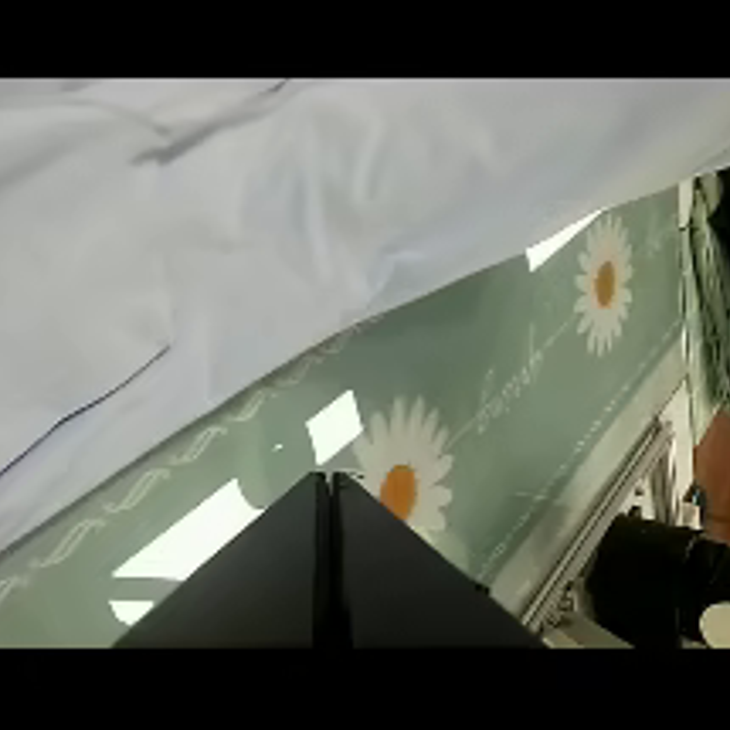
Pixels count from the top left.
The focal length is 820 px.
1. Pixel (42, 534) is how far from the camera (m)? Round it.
Roughly 0.30 m.
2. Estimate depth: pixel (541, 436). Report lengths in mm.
Roughly 617 mm.
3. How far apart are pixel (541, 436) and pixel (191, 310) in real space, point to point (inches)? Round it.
Roughly 14 in.
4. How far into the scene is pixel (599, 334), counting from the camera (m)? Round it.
Roughly 0.68 m.
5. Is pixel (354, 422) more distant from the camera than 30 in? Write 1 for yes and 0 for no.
0
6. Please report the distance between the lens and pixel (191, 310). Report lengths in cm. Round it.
Roughly 35 cm.
